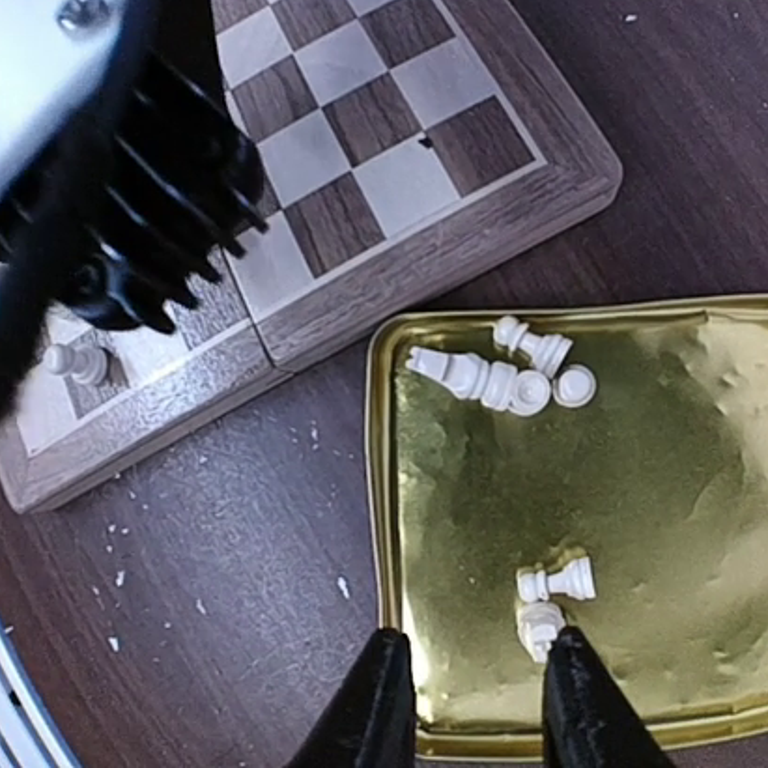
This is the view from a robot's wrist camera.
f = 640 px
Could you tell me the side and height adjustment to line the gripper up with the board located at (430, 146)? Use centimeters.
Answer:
Just 1.6 centimeters left and 5.3 centimeters up.
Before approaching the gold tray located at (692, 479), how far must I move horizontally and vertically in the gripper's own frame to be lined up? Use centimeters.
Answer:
You'd move 8.4 centimeters right and 6.2 centimeters down.
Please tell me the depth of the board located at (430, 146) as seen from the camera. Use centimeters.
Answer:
I'd say 22.5 centimeters.
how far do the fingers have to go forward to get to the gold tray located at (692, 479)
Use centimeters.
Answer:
Around 12.1 centimeters to go.
